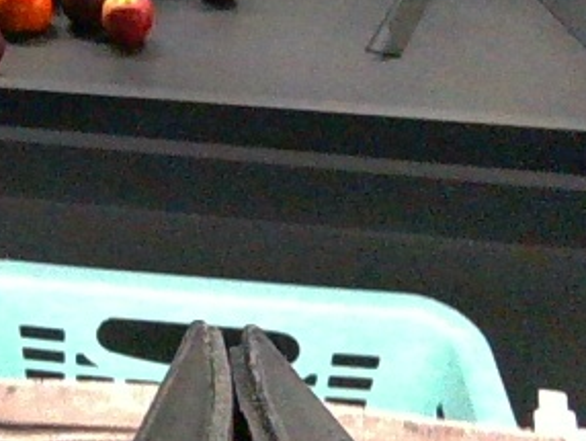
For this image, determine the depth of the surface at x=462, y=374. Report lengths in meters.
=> 0.412 metres
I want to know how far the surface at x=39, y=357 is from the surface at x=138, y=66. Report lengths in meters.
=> 0.714 metres
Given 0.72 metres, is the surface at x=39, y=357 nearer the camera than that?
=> Yes
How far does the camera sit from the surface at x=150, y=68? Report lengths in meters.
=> 1.096 metres
